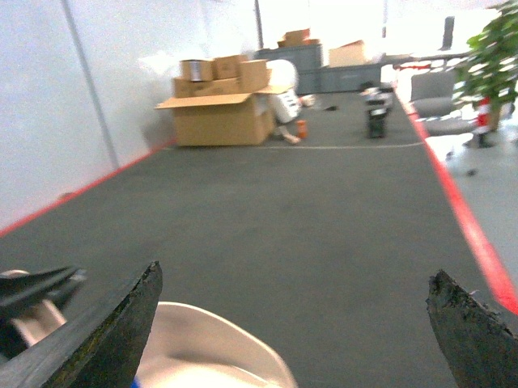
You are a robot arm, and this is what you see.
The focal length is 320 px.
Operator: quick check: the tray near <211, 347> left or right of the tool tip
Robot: Left for the tray near <211, 347>.
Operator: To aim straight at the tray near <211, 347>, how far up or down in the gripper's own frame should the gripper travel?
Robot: Approximately 19.4 cm down.
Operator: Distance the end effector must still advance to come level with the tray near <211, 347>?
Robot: Close to 11.0 cm.
